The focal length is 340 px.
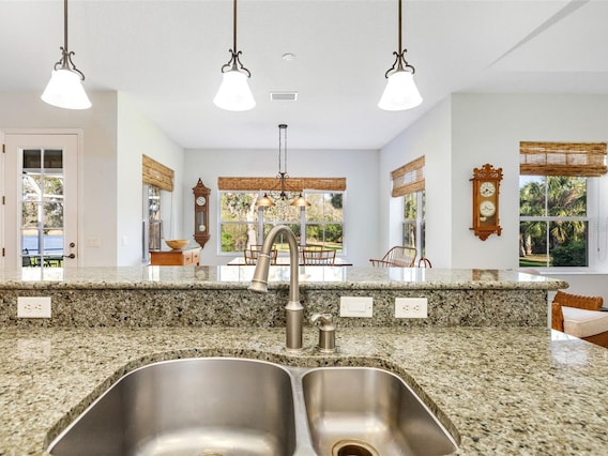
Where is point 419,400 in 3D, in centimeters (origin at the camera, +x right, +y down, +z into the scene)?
(26, 39, 78)

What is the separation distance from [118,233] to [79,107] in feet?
7.14

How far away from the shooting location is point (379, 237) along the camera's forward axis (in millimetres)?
5987

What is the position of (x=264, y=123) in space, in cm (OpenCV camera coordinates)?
(-52, -136, 440)

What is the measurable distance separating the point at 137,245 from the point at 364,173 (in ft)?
12.7

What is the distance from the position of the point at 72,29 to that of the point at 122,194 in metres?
1.62

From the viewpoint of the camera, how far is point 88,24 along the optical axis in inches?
85.5

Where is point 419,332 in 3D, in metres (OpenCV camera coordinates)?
(0.38, 0.34, 1.13)

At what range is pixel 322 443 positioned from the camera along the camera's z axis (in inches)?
34.5

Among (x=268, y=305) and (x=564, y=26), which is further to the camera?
(x=564, y=26)

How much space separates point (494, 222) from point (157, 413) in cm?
344

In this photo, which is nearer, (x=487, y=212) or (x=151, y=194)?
(x=487, y=212)

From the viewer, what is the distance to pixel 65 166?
3334 millimetres

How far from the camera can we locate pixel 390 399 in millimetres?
903

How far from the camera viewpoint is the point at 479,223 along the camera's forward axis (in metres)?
3.41

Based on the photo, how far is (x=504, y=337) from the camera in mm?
1080

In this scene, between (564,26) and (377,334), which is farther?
(564,26)

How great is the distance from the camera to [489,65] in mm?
2844

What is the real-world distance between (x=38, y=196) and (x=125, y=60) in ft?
5.85

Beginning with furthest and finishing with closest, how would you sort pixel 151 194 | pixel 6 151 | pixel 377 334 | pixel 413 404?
pixel 151 194 > pixel 6 151 > pixel 377 334 > pixel 413 404

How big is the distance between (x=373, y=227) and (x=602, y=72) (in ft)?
11.7

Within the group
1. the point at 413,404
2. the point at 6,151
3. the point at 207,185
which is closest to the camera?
the point at 413,404

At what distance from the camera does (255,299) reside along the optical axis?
115cm
